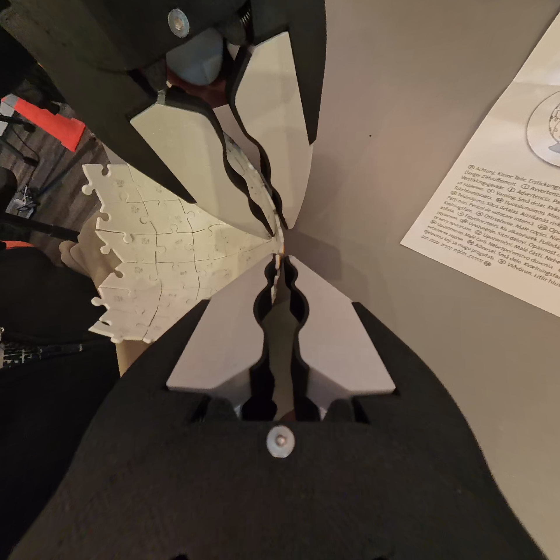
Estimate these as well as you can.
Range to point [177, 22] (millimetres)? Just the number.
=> 70
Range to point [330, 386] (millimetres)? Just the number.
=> 65
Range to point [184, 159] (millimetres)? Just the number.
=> 101
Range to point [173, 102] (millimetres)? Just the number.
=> 86
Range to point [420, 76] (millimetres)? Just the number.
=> 154
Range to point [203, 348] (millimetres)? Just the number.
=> 75
